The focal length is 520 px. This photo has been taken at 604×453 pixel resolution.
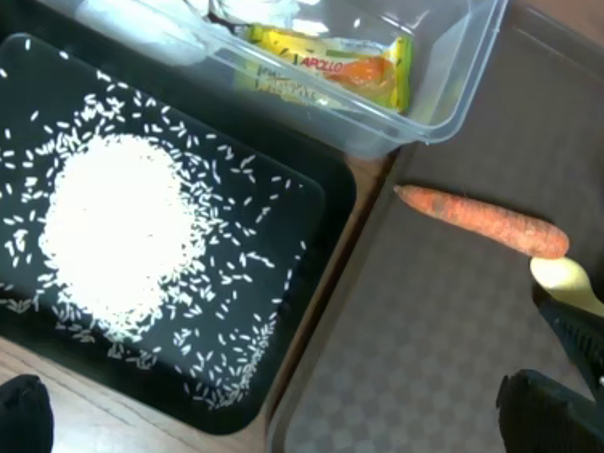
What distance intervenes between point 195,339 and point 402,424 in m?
0.155

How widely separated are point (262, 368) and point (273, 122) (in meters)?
0.166

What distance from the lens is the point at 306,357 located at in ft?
1.168

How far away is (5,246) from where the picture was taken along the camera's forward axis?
1.062 feet

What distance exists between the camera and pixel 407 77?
1.255 ft

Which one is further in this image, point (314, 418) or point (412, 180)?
point (412, 180)

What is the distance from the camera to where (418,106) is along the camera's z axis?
0.357 meters

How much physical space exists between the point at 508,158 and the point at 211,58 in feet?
0.796

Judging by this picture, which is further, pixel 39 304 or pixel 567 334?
pixel 567 334

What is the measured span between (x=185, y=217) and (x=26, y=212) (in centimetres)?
10.3

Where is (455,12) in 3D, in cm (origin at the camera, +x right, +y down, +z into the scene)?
(10.4, -14.6, 35.7)

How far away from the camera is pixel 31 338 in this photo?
319mm

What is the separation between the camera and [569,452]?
78 mm

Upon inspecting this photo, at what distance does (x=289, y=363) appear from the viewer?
13.99 inches

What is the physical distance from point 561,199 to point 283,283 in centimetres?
23.1

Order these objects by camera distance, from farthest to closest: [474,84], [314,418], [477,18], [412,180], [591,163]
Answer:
[591,163] → [412,180] → [314,418] → [477,18] → [474,84]

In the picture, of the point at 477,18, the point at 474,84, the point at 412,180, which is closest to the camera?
the point at 474,84

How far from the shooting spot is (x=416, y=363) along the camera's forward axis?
374 millimetres

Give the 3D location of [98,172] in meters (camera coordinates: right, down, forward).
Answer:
(-0.136, -0.036, 0.341)

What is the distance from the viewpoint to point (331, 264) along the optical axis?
0.370m

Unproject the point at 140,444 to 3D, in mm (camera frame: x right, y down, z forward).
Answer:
(-104, 139, 330)

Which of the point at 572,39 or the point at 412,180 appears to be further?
the point at 572,39

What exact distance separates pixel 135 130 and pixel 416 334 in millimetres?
243
